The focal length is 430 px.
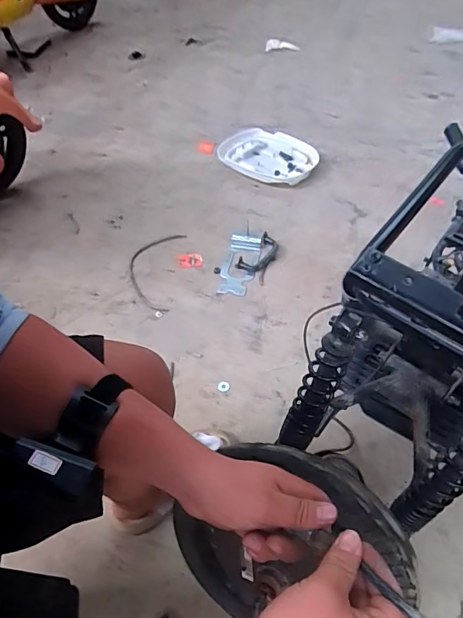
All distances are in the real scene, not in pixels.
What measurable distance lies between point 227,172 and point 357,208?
48.0cm

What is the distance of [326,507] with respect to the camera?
329 millimetres

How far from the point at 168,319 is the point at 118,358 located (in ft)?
2.367

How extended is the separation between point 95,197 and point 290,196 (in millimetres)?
661

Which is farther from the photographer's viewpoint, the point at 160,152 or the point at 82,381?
the point at 160,152

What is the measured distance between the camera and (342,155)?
1.686 meters

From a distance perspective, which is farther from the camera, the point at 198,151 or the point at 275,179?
the point at 198,151

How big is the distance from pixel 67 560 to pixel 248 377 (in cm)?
55.8

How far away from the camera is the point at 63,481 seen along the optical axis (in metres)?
0.319

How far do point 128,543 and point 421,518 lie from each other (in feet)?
1.841

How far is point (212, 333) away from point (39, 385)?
80.1 cm

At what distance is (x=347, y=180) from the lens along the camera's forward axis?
161.5 centimetres

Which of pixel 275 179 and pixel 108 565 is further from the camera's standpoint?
pixel 275 179

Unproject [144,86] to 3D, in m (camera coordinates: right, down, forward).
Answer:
(-0.374, -0.922, 2.121)

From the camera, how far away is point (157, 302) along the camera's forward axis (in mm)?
1255

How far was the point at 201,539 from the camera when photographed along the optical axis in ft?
2.139

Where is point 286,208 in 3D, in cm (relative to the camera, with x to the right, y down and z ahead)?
(18.4, -31.1, 153.4)

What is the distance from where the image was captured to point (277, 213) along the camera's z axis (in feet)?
4.975

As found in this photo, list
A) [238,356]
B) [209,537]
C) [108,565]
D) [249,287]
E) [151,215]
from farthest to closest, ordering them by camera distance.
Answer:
[151,215] → [249,287] → [238,356] → [108,565] → [209,537]

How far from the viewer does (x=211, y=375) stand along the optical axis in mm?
1066

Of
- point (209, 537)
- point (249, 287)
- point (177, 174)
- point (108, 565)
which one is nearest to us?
point (209, 537)

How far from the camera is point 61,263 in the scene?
136.9 cm

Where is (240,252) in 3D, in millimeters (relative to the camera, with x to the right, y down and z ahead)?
(29, -150, 1363)
